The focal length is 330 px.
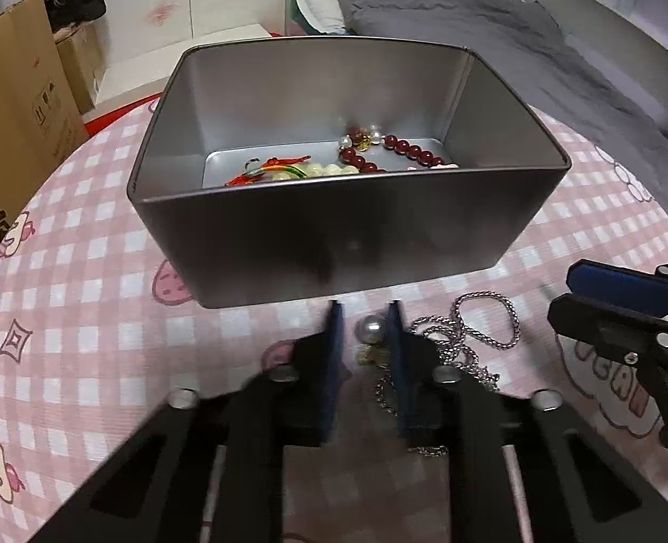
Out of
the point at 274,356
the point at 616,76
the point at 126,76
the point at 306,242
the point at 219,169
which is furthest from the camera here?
the point at 616,76

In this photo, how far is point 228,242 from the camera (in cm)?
9.2

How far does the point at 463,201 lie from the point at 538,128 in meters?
0.052

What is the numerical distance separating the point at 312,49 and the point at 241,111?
48 mm

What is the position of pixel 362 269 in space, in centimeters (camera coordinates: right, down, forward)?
(1.0, -0.1, 12.0)

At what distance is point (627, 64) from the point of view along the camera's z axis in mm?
758

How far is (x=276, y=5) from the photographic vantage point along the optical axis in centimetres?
94.0

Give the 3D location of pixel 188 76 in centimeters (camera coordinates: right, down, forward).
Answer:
(-6.7, -8.3, 11.7)

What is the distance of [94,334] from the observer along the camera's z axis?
0.116 m

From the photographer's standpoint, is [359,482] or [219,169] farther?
[219,169]

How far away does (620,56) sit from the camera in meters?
0.766

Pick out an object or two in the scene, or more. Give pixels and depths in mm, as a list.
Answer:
- tin [347, 231]: 97 mm
- pearl bead [370, 328]: 125 mm

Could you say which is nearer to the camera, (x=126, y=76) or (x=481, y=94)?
(x=481, y=94)

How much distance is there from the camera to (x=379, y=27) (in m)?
0.732

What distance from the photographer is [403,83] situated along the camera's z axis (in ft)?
0.481

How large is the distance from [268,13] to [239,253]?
131.2 cm

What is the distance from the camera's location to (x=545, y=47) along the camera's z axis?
79.3cm

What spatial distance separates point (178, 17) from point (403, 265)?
1264 millimetres
